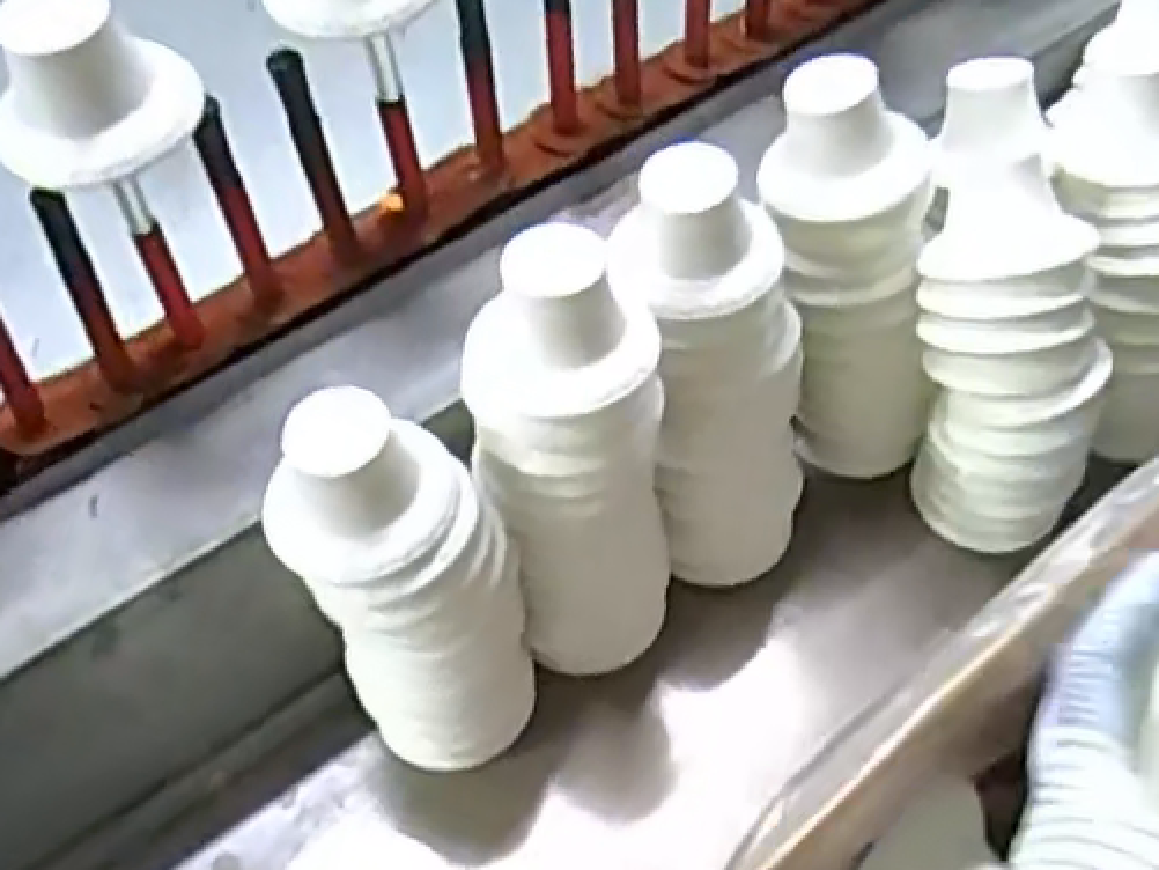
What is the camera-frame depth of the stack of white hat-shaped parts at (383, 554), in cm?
76.5
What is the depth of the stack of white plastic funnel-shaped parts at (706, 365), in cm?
82.6
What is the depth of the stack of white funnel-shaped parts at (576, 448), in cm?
78.2
